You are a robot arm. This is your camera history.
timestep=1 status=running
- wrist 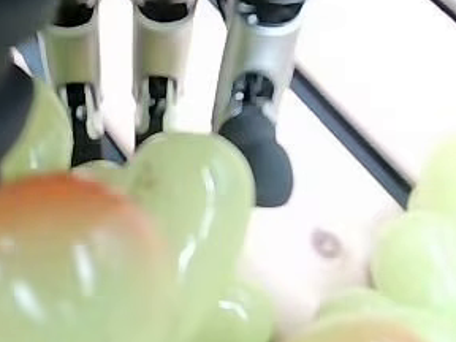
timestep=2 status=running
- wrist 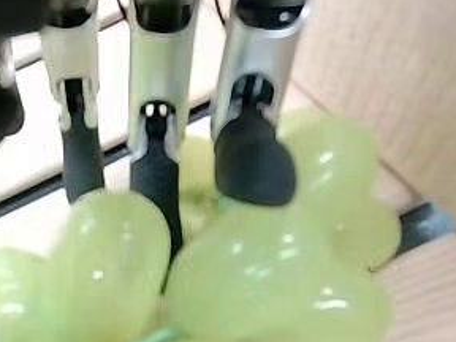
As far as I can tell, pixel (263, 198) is 117 millimeters from the camera.
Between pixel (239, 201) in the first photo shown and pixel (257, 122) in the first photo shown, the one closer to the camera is pixel (239, 201) in the first photo shown.
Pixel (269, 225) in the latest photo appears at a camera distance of 123 millimeters.
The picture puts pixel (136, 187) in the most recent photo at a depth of 151 millimeters.
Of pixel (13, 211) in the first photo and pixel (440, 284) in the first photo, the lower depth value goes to pixel (13, 211) in the first photo.
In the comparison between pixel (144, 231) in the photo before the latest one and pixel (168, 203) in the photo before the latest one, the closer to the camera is pixel (144, 231) in the photo before the latest one.
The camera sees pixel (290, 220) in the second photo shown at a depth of 126 millimeters.
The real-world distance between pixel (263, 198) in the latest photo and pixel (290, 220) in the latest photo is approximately 12 millimeters.
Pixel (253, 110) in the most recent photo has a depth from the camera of 129 millimeters.
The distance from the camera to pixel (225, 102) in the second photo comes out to 133 millimeters.
